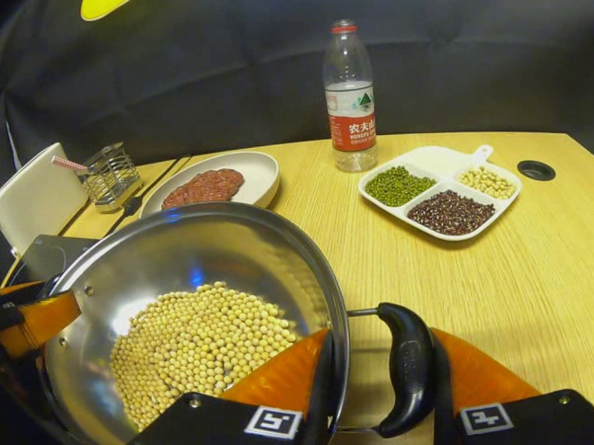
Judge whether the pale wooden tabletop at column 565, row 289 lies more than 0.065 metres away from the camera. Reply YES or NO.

YES

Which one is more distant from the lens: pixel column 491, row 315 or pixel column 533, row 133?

pixel column 533, row 133

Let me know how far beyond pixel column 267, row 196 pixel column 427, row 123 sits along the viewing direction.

roughly 0.085 metres

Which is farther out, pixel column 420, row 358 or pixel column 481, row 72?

pixel column 481, row 72

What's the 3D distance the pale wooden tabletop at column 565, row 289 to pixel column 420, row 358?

roughly 0.169 metres

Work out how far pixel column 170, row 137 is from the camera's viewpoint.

roughly 0.575 metres

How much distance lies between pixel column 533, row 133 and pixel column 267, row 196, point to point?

roughly 0.461 metres

